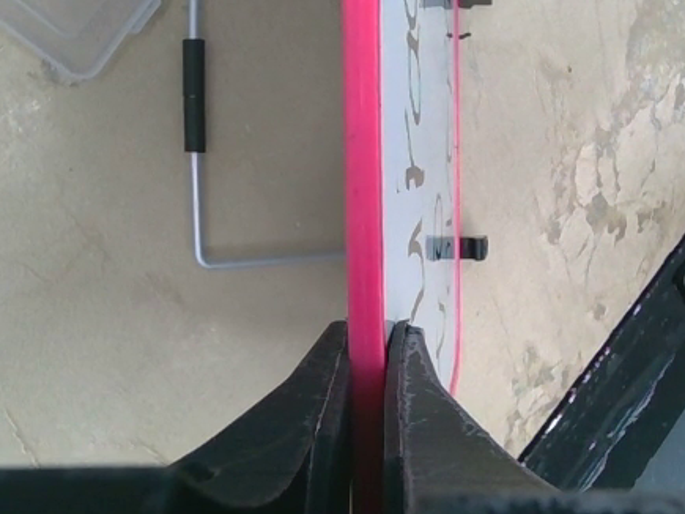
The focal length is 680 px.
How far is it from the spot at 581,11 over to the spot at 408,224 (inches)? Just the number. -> 14.5
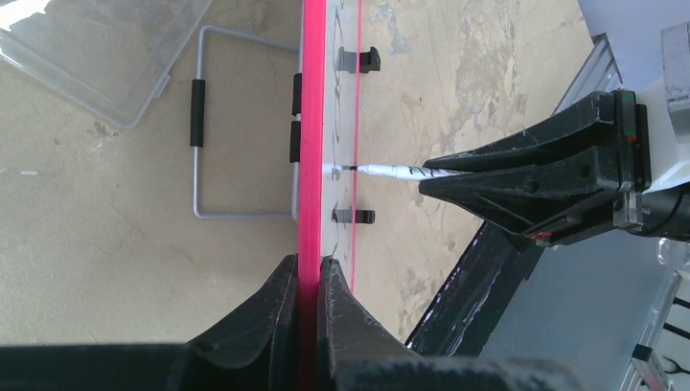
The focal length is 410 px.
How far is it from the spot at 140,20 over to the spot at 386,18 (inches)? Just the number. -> 9.5
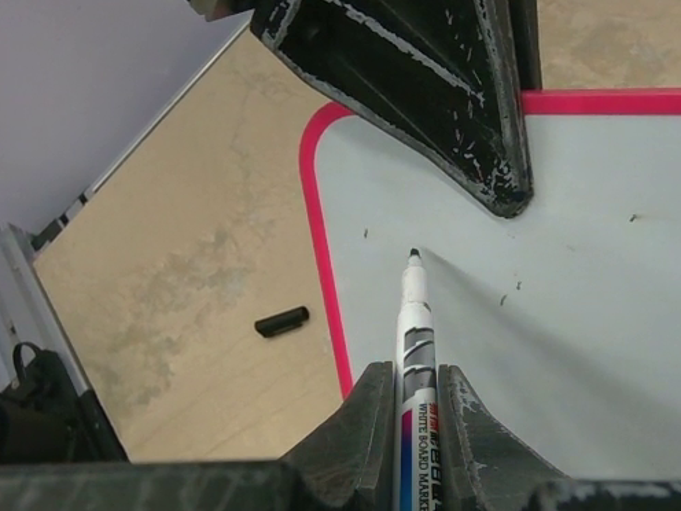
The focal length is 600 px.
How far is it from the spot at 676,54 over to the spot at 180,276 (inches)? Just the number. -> 16.5
